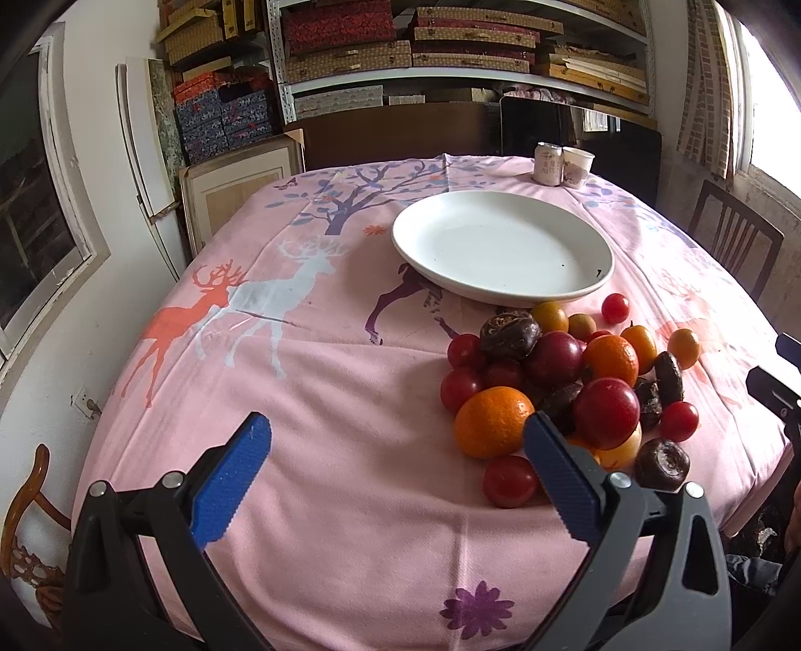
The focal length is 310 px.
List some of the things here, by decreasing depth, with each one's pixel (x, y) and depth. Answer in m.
white paper cup: [577, 163]; 0.497 m
white oval plate: [504, 249]; 0.343 m
red cherry tomato: [615, 308]; 0.236 m
orange fruit: [581, 326]; 0.221 m
orange fruit: [550, 316]; 0.217 m
red cherry tomato: [463, 350]; 0.207 m
red cherry tomato: [459, 385]; 0.190 m
orange fruit: [642, 340]; 0.186 m
red cherry tomato: [508, 373]; 0.186 m
orange fruit: [611, 355]; 0.159 m
orange fruit: [490, 424]; 0.149 m
red cherry tomato: [509, 481]; 0.137 m

